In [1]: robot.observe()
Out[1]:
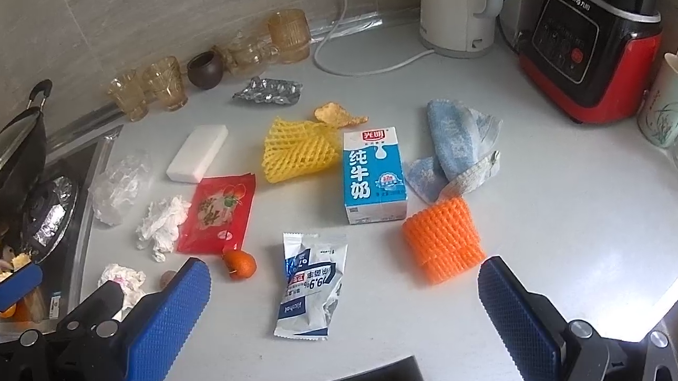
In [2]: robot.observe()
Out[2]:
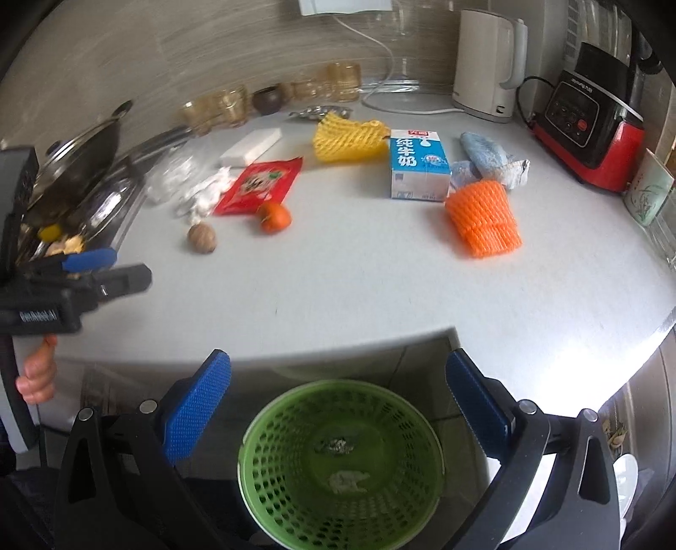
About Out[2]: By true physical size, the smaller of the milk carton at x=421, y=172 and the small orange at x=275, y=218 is the small orange.
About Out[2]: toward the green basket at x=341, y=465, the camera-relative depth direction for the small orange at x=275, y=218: farther
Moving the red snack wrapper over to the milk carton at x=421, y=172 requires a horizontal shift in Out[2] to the right.
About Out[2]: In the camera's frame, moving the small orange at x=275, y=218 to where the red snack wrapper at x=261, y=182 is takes 3.7cm to the left, 6.5cm up and 6.5cm forward.
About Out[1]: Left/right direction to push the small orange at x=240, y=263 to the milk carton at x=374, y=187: right.
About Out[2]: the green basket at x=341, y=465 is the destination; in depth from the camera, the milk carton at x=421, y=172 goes farther
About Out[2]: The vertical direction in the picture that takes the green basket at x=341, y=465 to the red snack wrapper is up.
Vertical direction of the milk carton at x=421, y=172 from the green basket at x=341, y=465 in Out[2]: up
